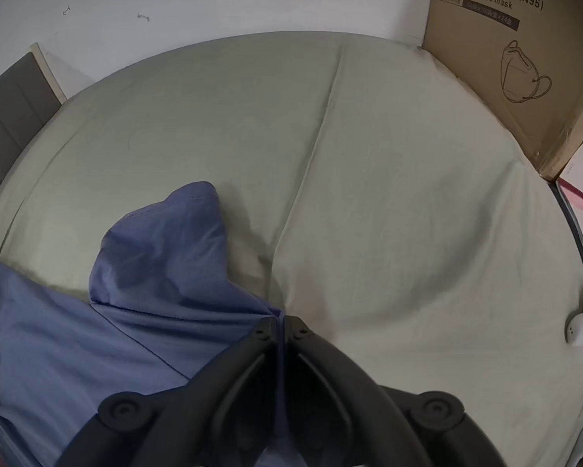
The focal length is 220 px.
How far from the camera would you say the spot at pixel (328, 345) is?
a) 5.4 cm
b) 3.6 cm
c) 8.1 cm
c) 8.1 cm
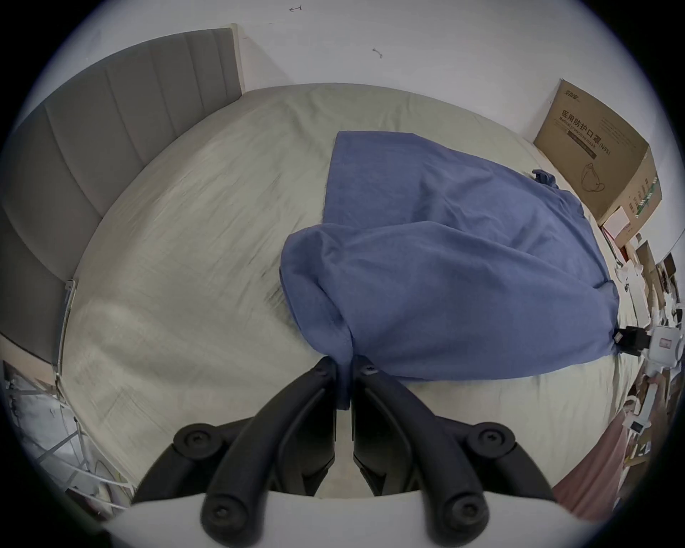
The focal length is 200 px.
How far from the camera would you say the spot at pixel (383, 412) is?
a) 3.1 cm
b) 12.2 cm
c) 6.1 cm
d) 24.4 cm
c) 6.1 cm
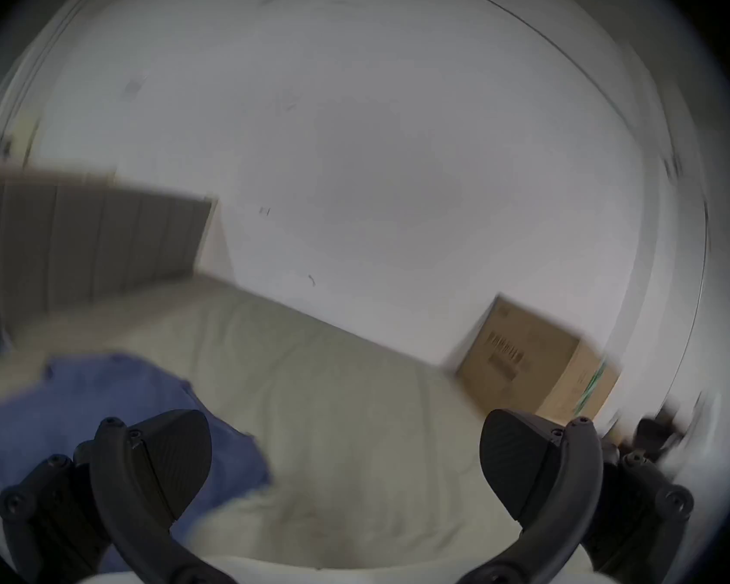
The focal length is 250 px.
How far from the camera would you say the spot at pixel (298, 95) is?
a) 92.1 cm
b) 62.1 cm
a) 92.1 cm
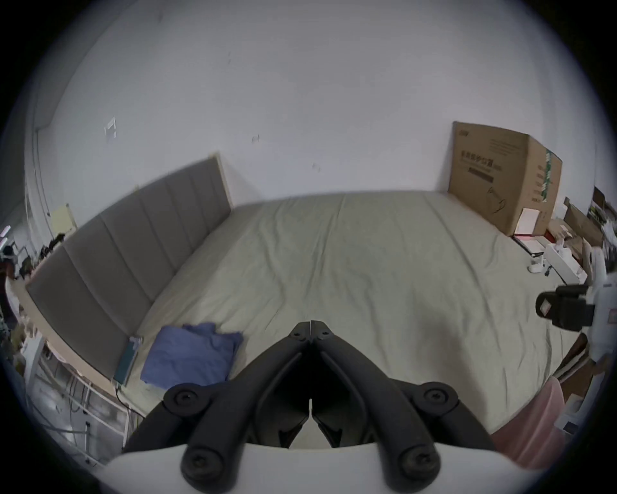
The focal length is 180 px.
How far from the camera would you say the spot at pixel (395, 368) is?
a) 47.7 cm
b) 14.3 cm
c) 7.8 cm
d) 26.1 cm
d) 26.1 cm
